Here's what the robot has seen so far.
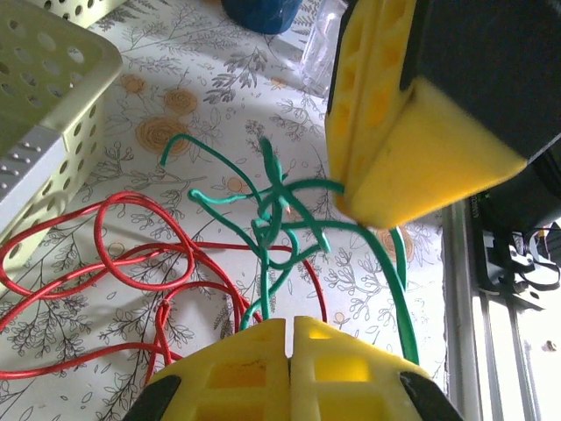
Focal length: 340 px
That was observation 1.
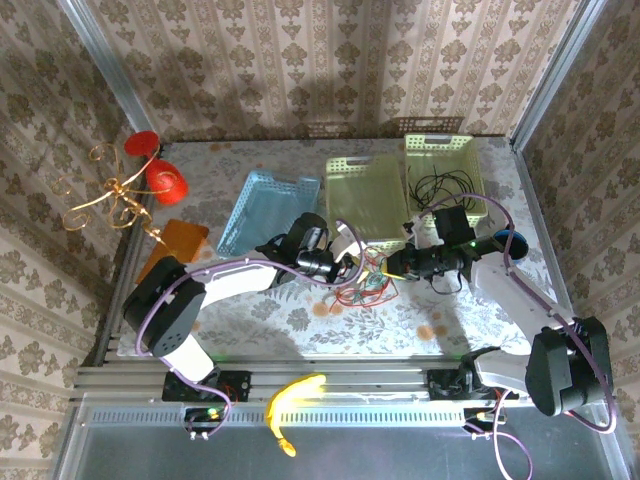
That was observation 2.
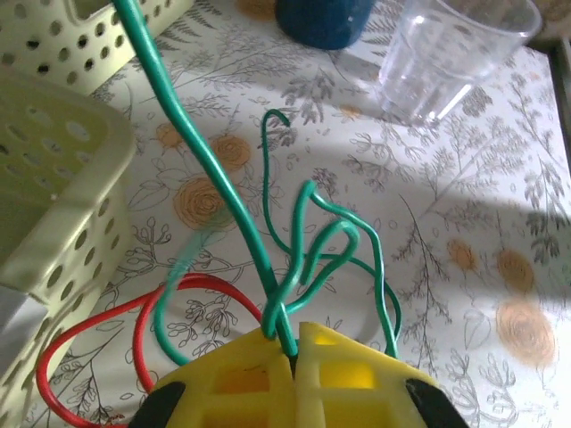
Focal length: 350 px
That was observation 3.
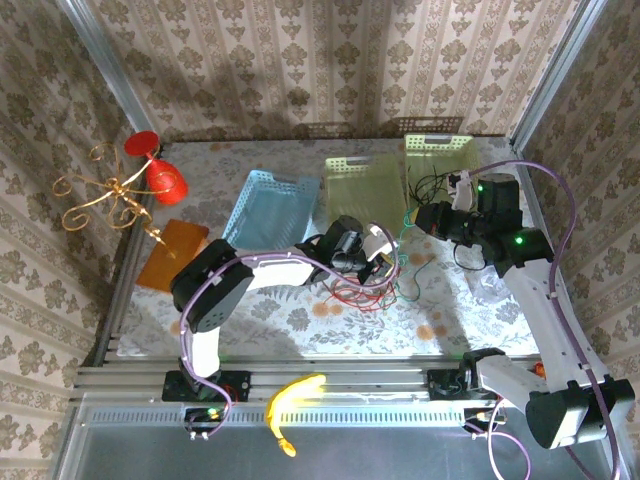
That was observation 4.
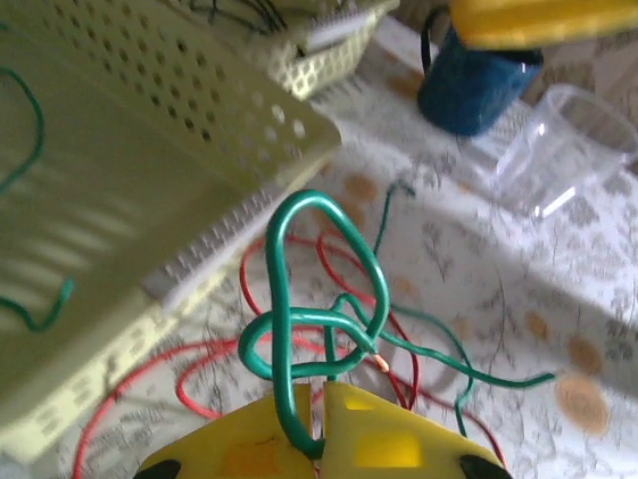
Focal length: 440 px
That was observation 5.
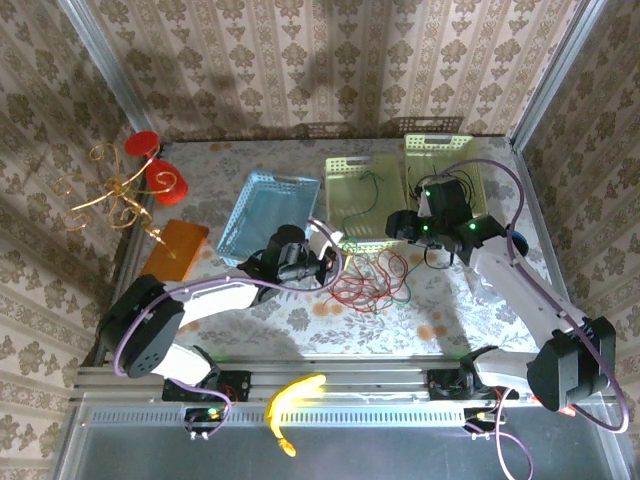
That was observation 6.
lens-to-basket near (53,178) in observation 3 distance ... 15.8 centimetres
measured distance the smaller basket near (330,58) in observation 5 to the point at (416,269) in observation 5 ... 19.3 centimetres
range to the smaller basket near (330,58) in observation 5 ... 37.5 centimetres
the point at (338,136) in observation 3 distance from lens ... 25.4 centimetres
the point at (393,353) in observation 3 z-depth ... 17.8 centimetres
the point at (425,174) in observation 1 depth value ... 8.0 centimetres
